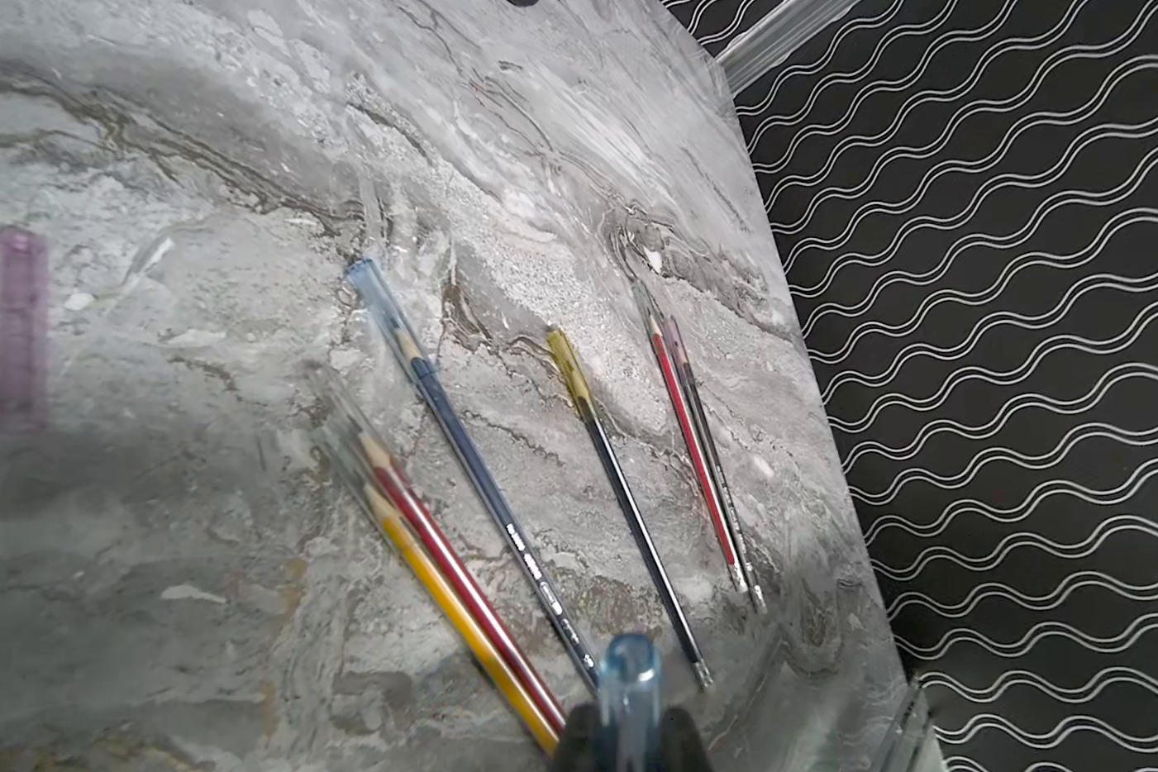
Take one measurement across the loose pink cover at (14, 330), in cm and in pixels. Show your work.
True size ≈ 4.8 cm
Edge pixels: (14, 226), (14, 430)
Apparent size = 430 - 226 = 204 px
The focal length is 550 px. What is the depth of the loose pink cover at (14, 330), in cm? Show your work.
Depth = focal length * true size / apparent size = 550 * 4.8 / 204 = 12.9 cm
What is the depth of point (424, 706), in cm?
18.5
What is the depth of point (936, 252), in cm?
59.8
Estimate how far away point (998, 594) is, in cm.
56.4
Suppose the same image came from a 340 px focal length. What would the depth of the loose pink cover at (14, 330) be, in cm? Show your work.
Depth = focal length * true size / apparent size = 340 * 4.8 / 204 = 8.0 cm
